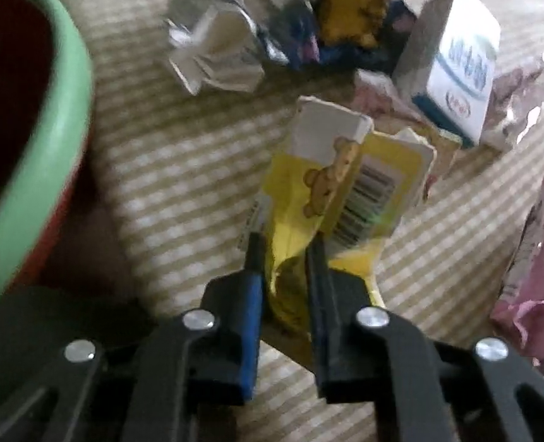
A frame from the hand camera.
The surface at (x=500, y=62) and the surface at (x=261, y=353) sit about 0.295 m from each other.
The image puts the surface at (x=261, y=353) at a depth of 0.172 m.
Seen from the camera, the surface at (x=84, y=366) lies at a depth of 0.069 m.
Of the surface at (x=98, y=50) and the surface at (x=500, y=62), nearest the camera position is the surface at (x=98, y=50).
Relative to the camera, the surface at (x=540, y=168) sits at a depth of 0.247 m.
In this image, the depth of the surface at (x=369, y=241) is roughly 0.107 m.
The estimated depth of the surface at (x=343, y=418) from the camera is 0.172 m.
